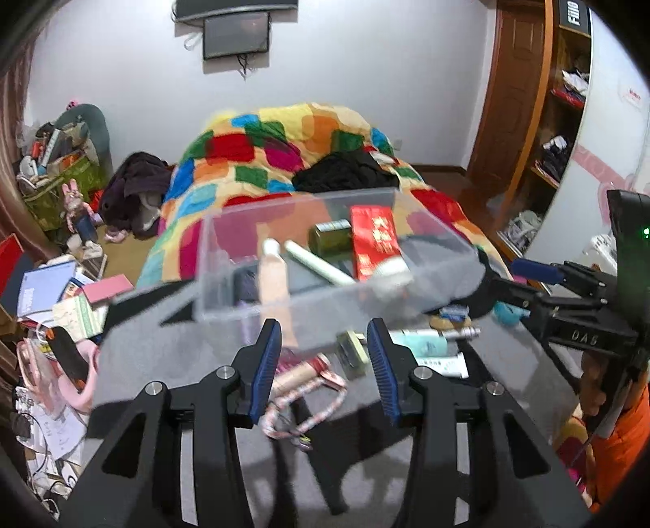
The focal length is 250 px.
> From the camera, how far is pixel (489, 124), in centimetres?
approximately 162.6 centimetres
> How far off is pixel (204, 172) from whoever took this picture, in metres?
approximately 0.630 metres
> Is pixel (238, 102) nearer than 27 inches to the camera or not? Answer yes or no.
no
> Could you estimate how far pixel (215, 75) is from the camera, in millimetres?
approximately 1102 millimetres
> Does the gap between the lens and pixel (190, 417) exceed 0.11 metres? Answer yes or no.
no
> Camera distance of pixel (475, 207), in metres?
approximately 1.668 metres
